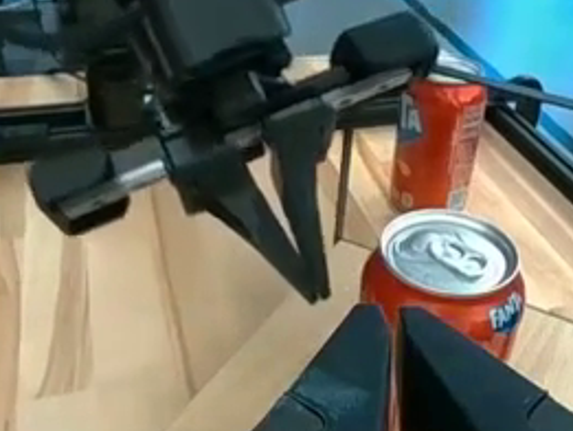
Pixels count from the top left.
<question>How far does the spot at x=244, y=122 sit from the spot at x=558, y=363?
A) 14.2 cm
B) 22.7 cm</question>
<answer>B</answer>
<question>Estimate the true distance between the spot at x=128, y=3 and the spot at x=372, y=308.
A) 37.1 cm
B) 25.5 cm</question>
<answer>B</answer>
<question>Any idea how far the spot at x=183, y=357 is from the spot at x=178, y=366?</question>
<answer>0.8 cm</answer>
<question>The spot at x=128, y=3 — depth?
A) 32.0 cm
B) 126.7 cm
C) 63.6 cm</question>
<answer>A</answer>
